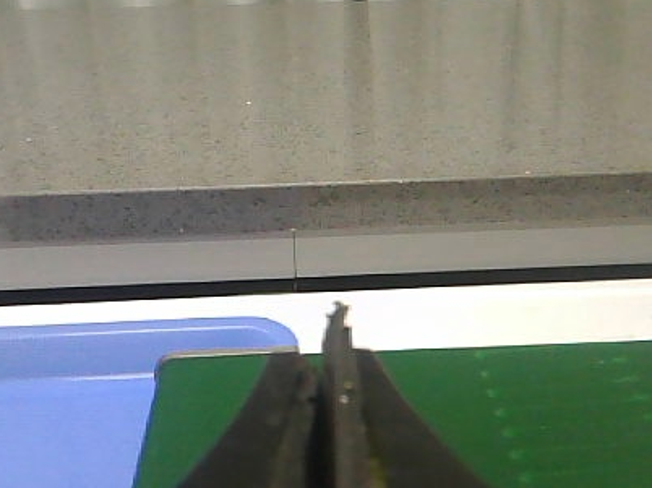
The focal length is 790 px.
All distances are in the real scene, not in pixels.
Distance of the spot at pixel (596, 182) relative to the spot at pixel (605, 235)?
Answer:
2.0 in
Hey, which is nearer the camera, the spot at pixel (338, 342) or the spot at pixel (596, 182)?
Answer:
the spot at pixel (338, 342)
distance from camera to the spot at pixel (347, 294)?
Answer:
24.7 in
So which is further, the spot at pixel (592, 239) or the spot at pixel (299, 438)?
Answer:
the spot at pixel (592, 239)
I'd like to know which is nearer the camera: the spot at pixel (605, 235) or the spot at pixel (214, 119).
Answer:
the spot at pixel (605, 235)
